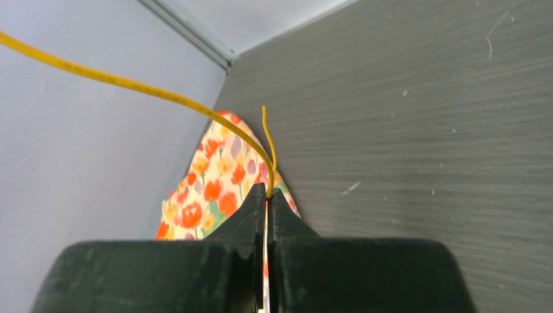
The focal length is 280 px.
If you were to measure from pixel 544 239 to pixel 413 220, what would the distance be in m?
0.085

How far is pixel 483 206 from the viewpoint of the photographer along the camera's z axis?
21.8 centimetres

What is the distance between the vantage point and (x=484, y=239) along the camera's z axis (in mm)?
209

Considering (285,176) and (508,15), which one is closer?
(508,15)

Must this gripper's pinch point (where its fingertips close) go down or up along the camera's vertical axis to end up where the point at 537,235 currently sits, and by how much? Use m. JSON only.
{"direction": "down", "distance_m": 0.034}

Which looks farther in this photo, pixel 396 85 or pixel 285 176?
pixel 285 176

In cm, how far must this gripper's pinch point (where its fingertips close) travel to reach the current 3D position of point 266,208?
3.7

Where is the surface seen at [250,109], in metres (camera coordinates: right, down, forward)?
(-0.043, -0.099, 0.550)

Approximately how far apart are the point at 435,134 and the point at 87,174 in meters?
0.625

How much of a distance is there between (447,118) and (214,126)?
1.252 feet

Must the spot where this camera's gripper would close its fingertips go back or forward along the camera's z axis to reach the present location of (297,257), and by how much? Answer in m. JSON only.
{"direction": "back", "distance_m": 0.114}

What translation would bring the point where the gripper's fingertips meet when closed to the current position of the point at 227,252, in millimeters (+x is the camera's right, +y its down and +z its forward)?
(-3, -5, -111)

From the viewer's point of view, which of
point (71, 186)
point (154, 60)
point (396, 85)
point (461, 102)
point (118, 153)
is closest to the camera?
point (461, 102)

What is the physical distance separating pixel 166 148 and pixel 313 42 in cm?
42.5

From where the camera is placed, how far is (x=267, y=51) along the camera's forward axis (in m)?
0.617

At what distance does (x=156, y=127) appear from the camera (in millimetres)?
674

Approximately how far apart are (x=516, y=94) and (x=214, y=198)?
0.384 metres

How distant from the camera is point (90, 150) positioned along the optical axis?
58.3 cm

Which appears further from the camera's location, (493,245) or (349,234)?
(349,234)

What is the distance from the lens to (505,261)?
19.6 centimetres

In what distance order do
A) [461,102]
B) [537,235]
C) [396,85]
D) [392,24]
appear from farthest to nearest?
[392,24]
[396,85]
[461,102]
[537,235]

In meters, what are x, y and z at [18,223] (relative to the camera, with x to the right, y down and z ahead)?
(-0.462, 0.115, 0.506)

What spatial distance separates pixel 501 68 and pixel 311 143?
0.214 metres

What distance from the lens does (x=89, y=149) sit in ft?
1.904

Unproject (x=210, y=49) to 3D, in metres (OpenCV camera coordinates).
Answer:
(-0.168, -0.296, 0.752)

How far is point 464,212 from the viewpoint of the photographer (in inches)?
8.88

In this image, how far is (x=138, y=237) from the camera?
64.2 cm
